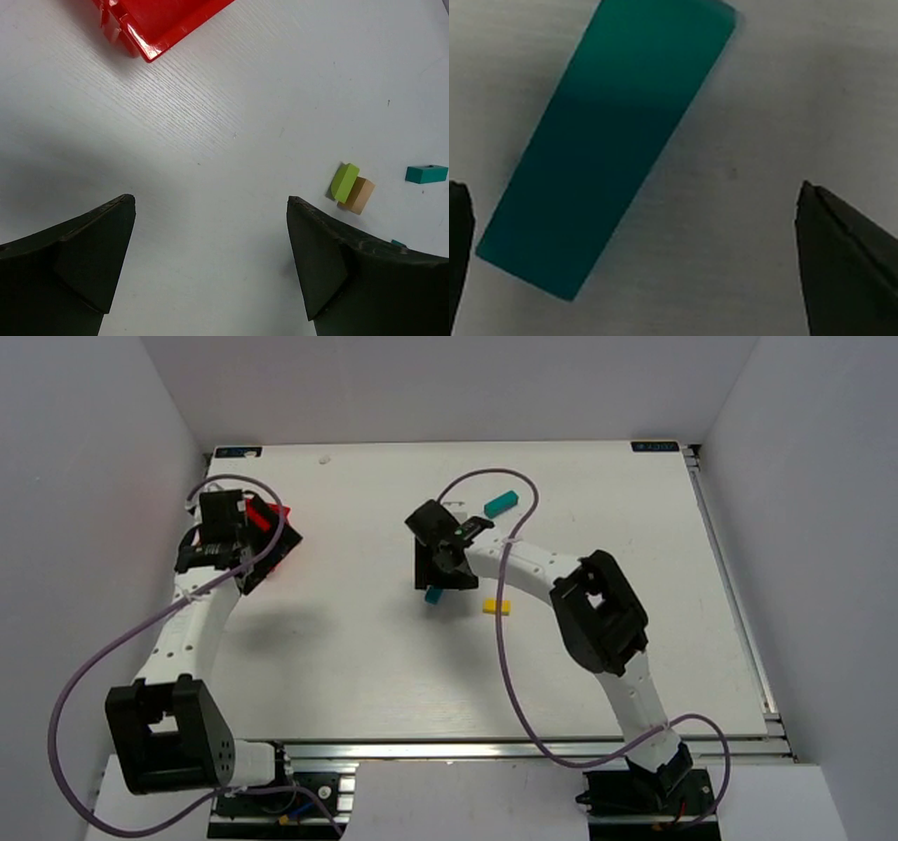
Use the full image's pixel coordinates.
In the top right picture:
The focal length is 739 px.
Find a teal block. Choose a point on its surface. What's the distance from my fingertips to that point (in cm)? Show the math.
Where the fingertips would meet: pixel (634, 204), depth: about 14.9 cm
Teal block: pixel (606, 126), depth: about 15.2 cm
Ahead = object depth - fingertip depth = 15.2 - 14.9 = 0.3 cm
Right of the fingertips: about -0.6 cm
Down from the fingertips: about -1.6 cm
Distance = sqrt(ahead^2 + right^2 + down^2) = sqrt(0.3^2 + (-0.6)^2 + (-1.6)^2) = 1.7 cm
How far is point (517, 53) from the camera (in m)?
0.156
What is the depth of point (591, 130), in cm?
15.2
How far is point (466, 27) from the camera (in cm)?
15.5
